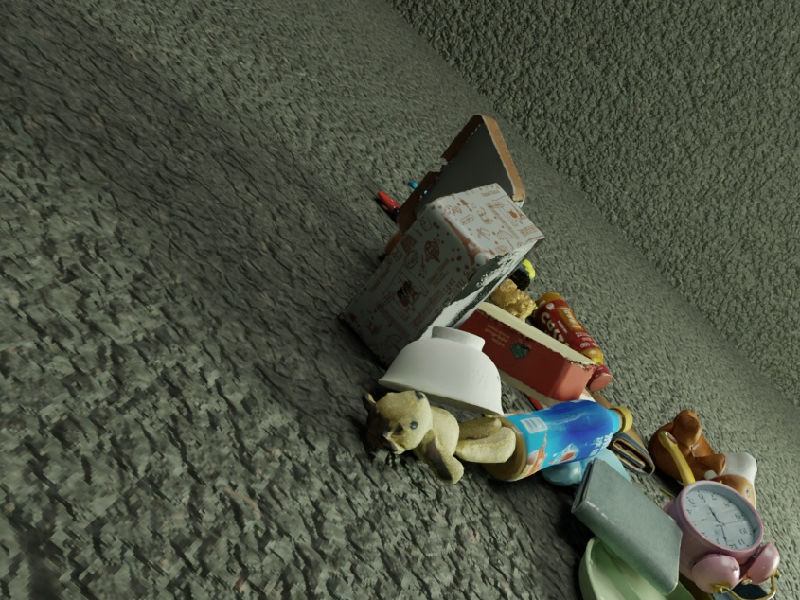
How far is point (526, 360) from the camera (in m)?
0.957
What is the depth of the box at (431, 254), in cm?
89.9
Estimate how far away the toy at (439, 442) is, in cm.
76.0
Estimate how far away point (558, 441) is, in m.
0.878
